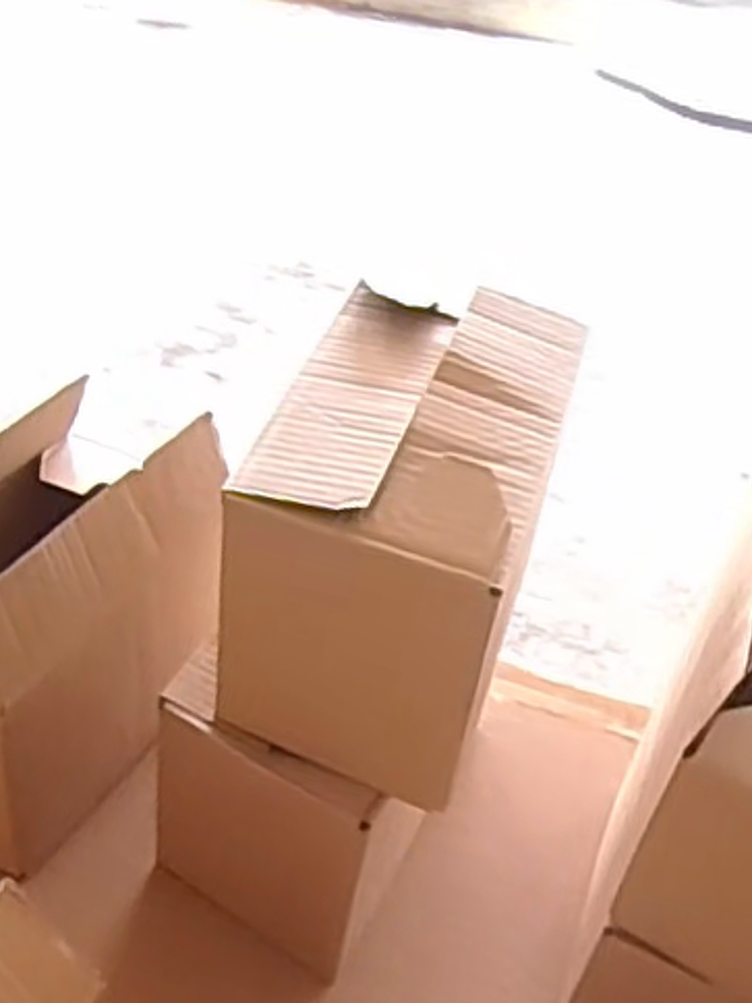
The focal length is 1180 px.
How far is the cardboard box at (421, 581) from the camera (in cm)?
62.3
